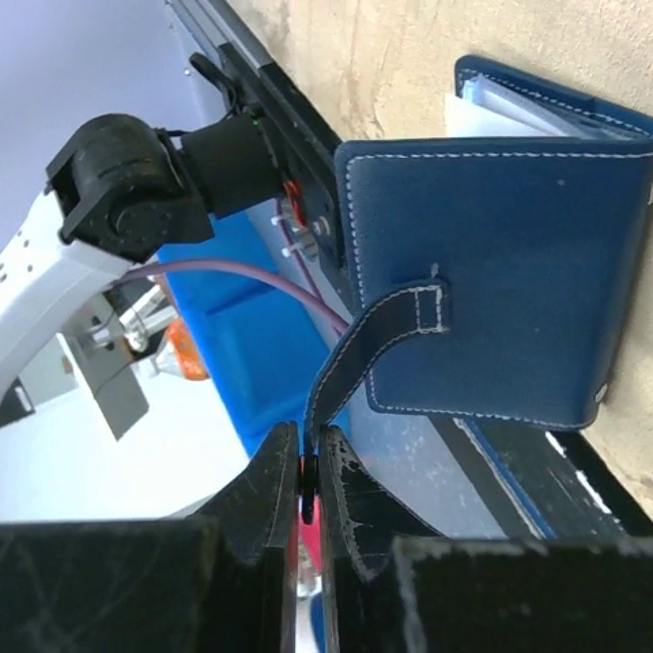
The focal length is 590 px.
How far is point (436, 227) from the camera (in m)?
0.15
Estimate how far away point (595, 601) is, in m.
0.03
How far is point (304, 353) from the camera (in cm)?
57.5
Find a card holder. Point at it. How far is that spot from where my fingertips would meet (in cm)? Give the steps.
Where the fingertips would meet: pixel (312, 439), depth ≈ 14.8 cm
Card holder: pixel (498, 221), depth ≈ 14.9 cm
Ahead = object depth - fingertip depth = 14.9 - 14.8 = 0.1 cm
Right of the fingertips ≈ 4.7 cm
Down from the fingertips ≈ -5.5 cm
Total distance = √(ahead² + right² + down²) = √(0.1² + 4.7² + (-5.5)²) = 7.2 cm
